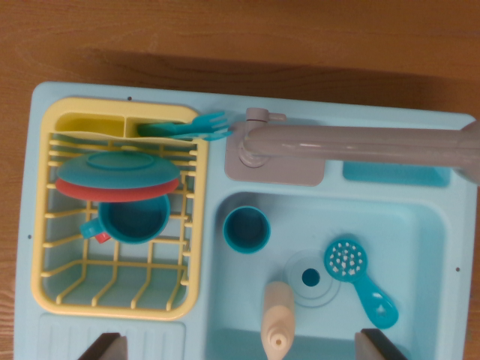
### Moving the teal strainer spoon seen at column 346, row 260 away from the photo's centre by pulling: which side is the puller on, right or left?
Right.

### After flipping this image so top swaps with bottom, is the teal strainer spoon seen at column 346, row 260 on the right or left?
Right.

